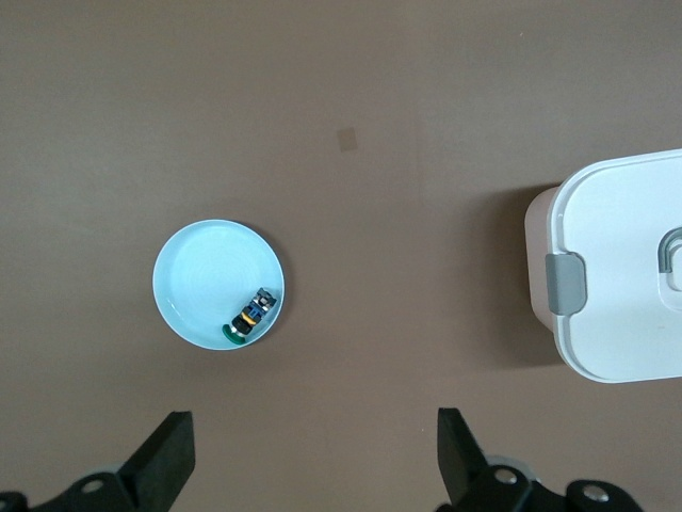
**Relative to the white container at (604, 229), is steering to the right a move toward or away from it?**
toward

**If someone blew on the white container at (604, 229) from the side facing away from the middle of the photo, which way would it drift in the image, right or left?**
left

